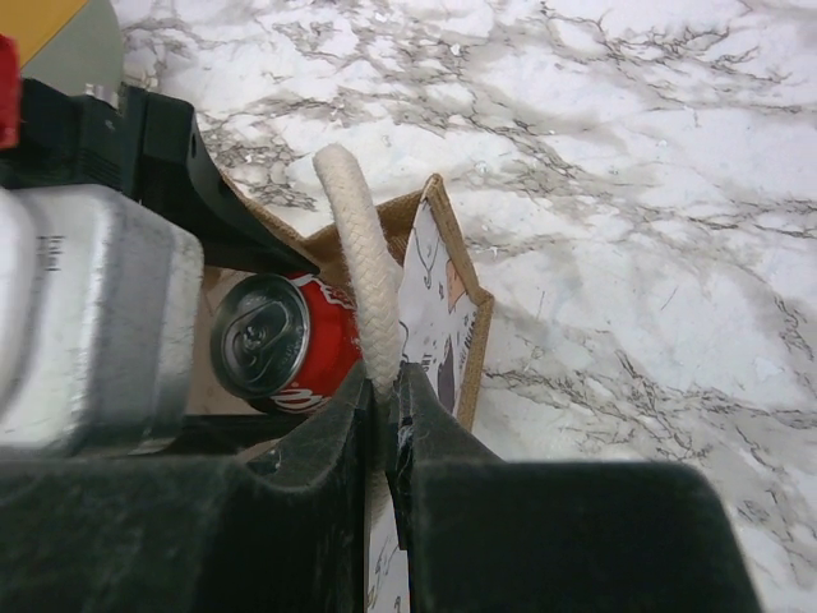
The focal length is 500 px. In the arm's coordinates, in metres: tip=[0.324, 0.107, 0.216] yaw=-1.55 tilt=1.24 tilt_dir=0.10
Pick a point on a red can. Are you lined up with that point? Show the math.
Red can: at (285, 348)
Where the gripper would land if it went straight down: (387, 370)
Offset right in the image ≈ -0.056 m
Offset up in the image ≈ 0.023 m
Image right, in the arm's axes = (cos(yaw), sin(yaw)) = (cos(-1.55), sin(-1.55)) = (0.021, -1.000)
Image up, in the arm's axes = (-sin(yaw), cos(yaw)) = (1.000, 0.021)
Move = offset right · image right + offset up · image up = -0.056 · (0.021, -1.000) + 0.023 · (1.000, 0.021) = (0.022, 0.056) m
New position = tip + move = (0.324, 0.107) + (0.022, 0.056) = (0.346, 0.163) m
Length of the move = √(0.022² + 0.056²) = 0.060 m
Lined up (within 0.02 m)? 0.060 ≥ 0.02, so no
